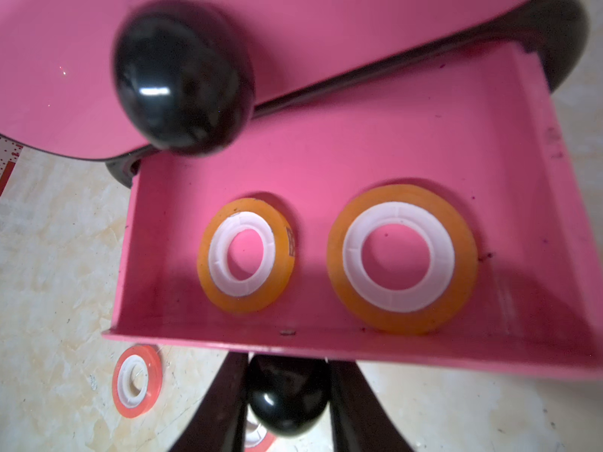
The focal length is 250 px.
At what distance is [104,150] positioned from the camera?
0.101 meters

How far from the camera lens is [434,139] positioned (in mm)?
110

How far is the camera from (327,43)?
0.217ft

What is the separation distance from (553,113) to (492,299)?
59 millimetres

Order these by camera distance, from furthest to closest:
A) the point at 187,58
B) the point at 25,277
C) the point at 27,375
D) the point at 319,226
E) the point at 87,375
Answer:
the point at 25,277
the point at 27,375
the point at 87,375
the point at 319,226
the point at 187,58

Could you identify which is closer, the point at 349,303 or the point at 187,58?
the point at 187,58

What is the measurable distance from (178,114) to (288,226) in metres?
0.078

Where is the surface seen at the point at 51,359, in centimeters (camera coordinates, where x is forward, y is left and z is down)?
(27.5, 28.9, 14.4)

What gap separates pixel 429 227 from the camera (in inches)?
4.05

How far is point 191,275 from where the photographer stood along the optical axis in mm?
136

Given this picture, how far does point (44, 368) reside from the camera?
10.81 inches

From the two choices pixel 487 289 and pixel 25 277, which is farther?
pixel 25 277

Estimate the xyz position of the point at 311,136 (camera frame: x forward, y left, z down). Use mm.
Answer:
(127, -5, -42)

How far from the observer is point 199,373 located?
20.9 centimetres

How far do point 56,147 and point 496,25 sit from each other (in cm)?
15.4

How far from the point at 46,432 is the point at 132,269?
0.290 meters

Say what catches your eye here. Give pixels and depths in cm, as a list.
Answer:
- open drawer [372,129]: 11.8 cm

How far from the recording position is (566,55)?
0.081 meters
